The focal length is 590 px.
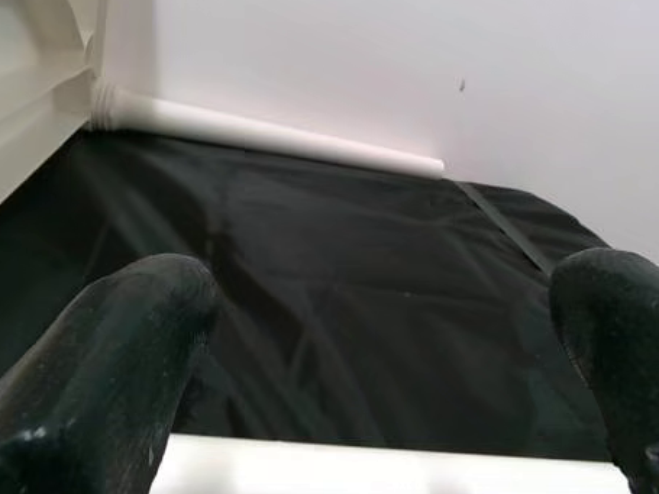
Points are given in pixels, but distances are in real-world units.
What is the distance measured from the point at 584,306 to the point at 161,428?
6.4 cm

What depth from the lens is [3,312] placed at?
0.841 feet

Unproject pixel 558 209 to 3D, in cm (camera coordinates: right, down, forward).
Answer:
(24.7, -4.1, 62.3)

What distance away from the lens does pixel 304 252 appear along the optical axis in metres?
0.398

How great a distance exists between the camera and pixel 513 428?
0.919 ft

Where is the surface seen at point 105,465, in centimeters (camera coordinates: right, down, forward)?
(-2.4, 2.3, 6.3)

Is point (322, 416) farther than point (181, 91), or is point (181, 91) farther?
point (181, 91)

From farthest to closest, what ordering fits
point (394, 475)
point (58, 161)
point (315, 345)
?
point (58, 161)
point (315, 345)
point (394, 475)

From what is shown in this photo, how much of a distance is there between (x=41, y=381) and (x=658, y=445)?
7.2 cm

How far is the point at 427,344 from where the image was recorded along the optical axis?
0.329m

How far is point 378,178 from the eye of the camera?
23.08 inches

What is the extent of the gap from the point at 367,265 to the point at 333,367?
0.122 meters

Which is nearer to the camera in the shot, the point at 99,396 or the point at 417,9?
the point at 99,396

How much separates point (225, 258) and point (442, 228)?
0.207 m

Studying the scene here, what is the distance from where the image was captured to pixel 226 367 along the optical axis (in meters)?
0.273

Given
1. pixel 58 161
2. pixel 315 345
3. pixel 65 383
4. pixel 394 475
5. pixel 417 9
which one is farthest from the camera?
pixel 417 9

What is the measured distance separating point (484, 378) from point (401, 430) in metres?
0.073

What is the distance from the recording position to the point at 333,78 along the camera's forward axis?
0.611 m

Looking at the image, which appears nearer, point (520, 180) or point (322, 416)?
point (322, 416)

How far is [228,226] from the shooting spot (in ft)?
1.313

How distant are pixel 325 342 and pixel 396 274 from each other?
10.5cm

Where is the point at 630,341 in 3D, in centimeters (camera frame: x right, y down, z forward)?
(4.0, 1.2, 7.7)

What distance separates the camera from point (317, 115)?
0.623 m
